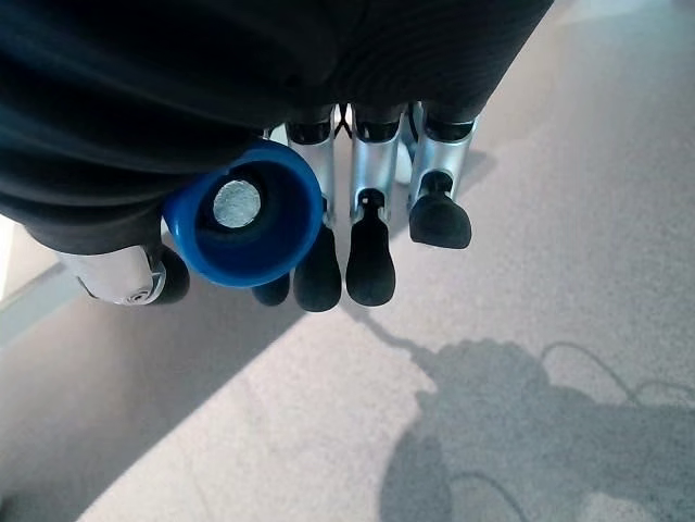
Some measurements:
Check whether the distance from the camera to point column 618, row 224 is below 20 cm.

no

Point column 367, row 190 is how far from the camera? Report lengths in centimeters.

roughly 13.9 cm

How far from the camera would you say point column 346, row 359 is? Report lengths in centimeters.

roughly 31.0 cm

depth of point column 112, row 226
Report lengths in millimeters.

roughly 69 mm

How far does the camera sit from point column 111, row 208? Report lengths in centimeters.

roughly 6.3 cm

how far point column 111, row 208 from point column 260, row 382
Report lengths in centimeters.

roughly 28.2 cm

